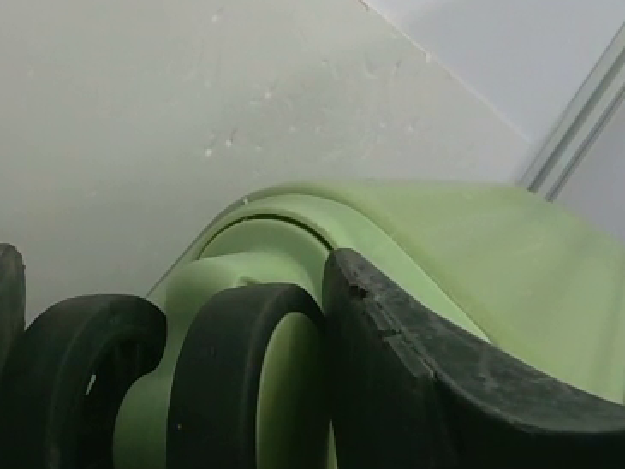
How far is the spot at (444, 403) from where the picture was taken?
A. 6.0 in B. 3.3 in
B
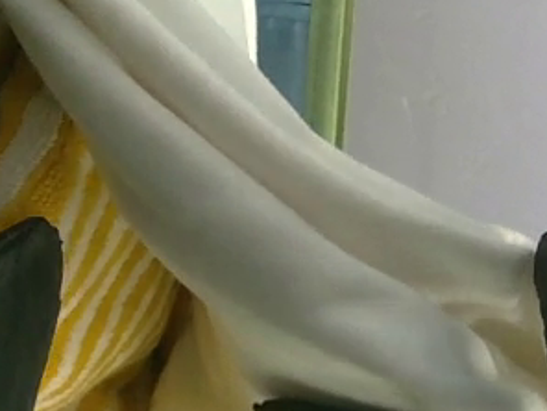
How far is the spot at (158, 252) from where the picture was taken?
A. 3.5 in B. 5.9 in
B
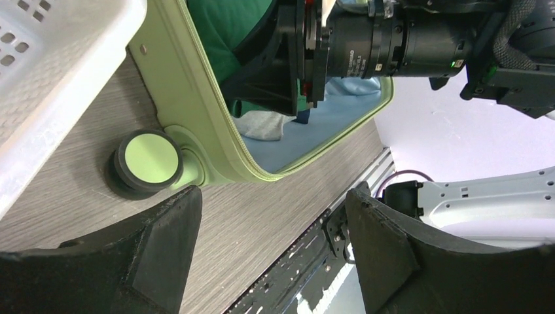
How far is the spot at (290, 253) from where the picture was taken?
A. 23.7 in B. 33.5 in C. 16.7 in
C
